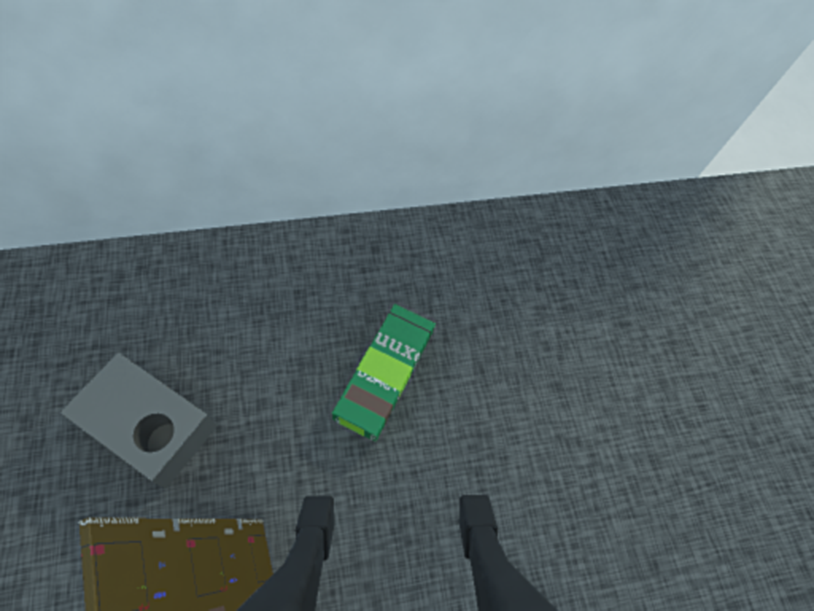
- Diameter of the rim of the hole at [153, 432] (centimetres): 2.8 centimetres
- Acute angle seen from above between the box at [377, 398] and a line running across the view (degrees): 64°
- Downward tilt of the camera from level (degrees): 63°
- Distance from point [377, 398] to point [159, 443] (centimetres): 16.6 centimetres
